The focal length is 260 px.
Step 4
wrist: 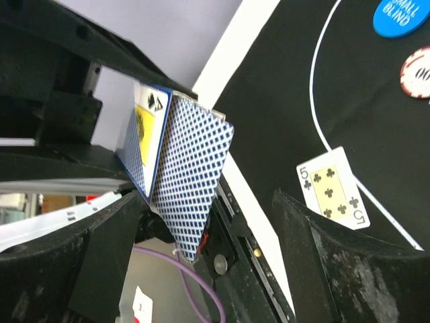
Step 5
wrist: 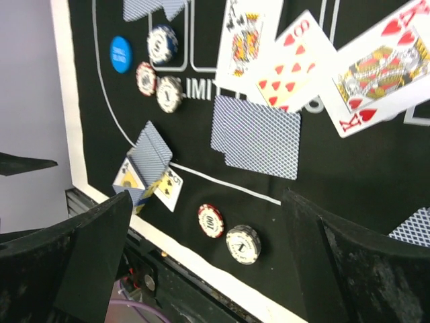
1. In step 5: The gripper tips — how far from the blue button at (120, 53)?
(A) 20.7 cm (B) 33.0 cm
(B)
